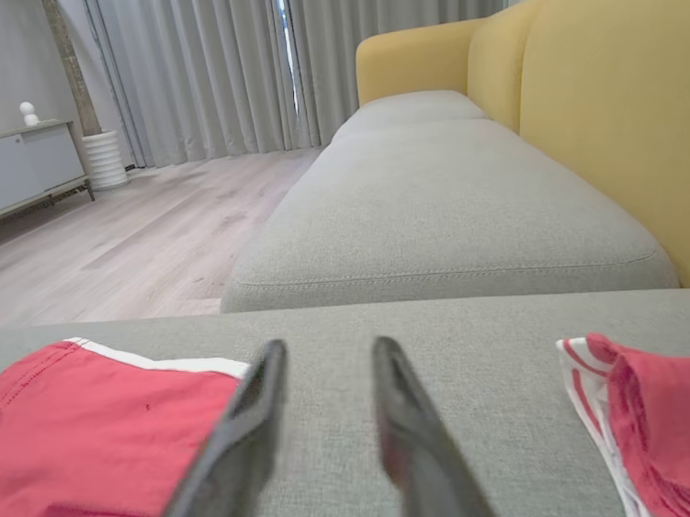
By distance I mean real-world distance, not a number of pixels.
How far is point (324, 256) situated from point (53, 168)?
2.62 meters

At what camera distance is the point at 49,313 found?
4.452 ft

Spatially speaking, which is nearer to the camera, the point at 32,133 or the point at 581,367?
the point at 581,367

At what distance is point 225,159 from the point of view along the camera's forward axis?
3.67 m

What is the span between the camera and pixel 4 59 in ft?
8.75

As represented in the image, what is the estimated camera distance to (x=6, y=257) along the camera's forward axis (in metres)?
2.00

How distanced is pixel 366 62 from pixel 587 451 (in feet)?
8.99

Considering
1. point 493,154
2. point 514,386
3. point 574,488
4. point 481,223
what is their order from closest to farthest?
point 574,488
point 514,386
point 481,223
point 493,154

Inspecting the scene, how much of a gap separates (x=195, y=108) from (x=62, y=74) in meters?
0.93

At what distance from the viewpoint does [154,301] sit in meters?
1.33

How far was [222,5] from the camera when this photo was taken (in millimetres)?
3417

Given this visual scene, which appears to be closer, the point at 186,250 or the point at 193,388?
the point at 193,388

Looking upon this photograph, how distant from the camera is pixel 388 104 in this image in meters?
2.18

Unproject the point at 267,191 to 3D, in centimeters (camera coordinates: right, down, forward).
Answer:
(-42.0, -35.8, 249.7)

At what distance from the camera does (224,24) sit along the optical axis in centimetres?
346.4

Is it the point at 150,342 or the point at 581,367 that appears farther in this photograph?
the point at 150,342

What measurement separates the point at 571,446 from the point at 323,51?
11.825 feet

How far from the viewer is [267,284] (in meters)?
0.56

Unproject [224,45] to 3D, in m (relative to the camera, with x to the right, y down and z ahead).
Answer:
(-0.895, -1.566, 3.509)

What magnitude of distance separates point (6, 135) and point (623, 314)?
9.138ft

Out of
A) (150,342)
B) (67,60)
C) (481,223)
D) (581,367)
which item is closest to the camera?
(581,367)

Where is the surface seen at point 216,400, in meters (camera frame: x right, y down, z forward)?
(-0.066, 0.073, 0.223)

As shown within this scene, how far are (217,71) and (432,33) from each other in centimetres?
177.6
